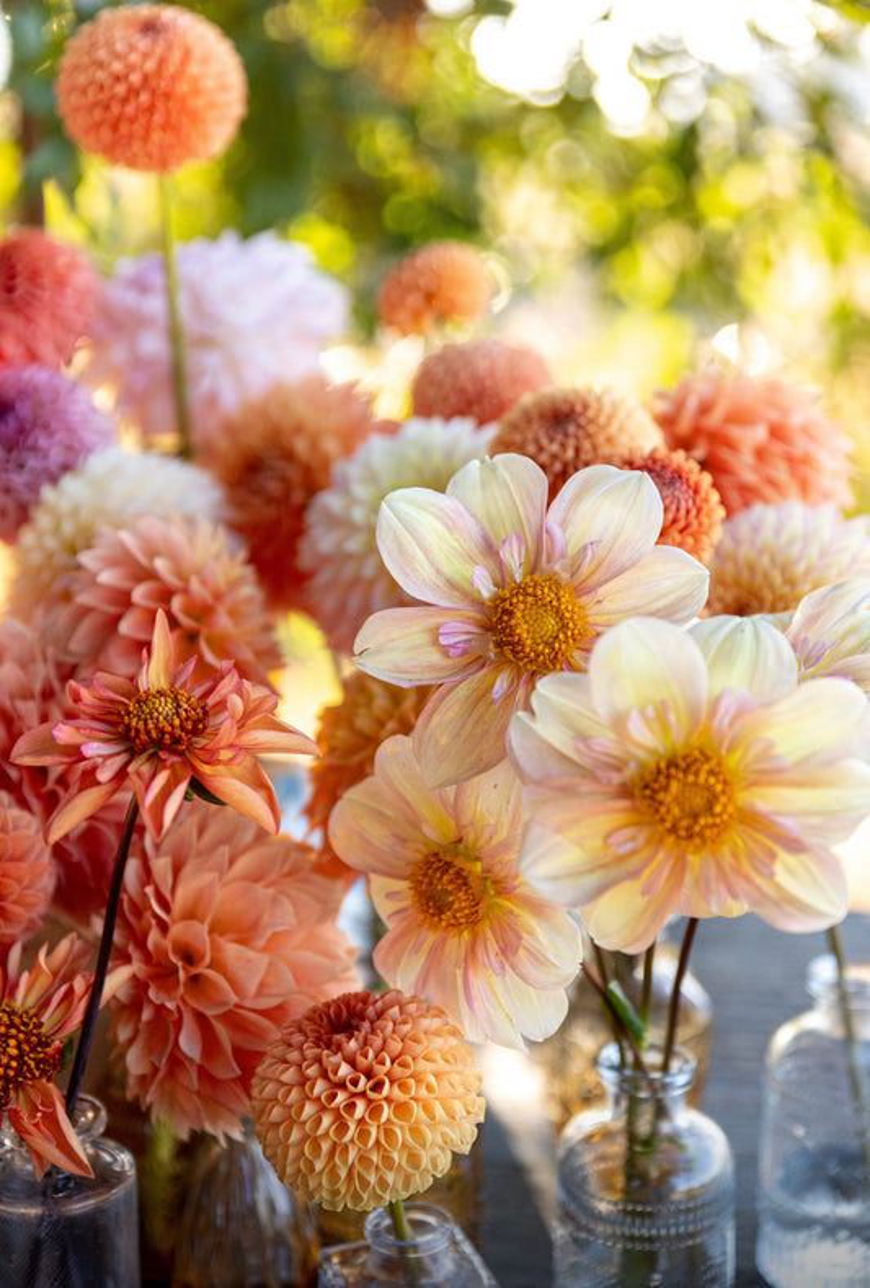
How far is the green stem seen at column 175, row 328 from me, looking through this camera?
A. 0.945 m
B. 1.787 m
A.
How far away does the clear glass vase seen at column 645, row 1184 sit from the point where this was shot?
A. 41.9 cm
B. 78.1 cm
B.
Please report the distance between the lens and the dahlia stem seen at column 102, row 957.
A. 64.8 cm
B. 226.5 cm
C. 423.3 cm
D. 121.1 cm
A.
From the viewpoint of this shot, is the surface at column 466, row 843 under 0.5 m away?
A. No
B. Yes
A.
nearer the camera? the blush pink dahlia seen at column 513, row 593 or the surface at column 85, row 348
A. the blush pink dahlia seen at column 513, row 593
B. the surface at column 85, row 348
A.
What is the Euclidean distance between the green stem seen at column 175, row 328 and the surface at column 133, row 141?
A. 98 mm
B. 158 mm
A.
